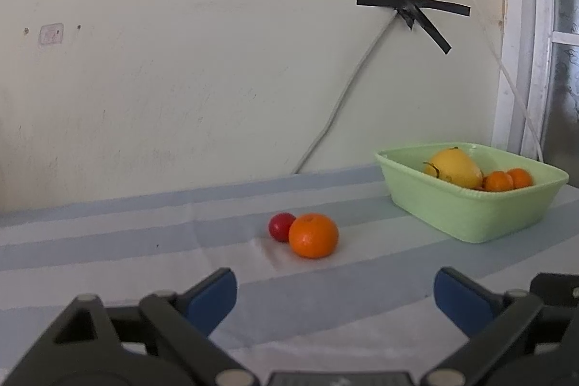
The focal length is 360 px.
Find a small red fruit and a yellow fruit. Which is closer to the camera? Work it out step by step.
Small red fruit: pixel (279, 225), depth ≈ 28.8 cm
Yellow fruit: pixel (452, 164), depth ≈ 35.0 cm
Compare the depths: 28.8 < 35.0
Answer: small red fruit
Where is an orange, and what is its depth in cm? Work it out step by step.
Position in the image: (314, 236)
Edge pixels: (288, 236), (338, 236)
Size in the image = 338 - 288 = 50 px
True size ≈ 3.8 cm
Depth = focal length · true size / size in the image = 360 · 3.8 / 50 = 27.4 cm
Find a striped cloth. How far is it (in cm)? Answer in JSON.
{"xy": [356, 309], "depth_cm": 21.8}
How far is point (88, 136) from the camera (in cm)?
35.6
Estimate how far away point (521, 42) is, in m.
0.58
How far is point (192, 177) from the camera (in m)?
0.44
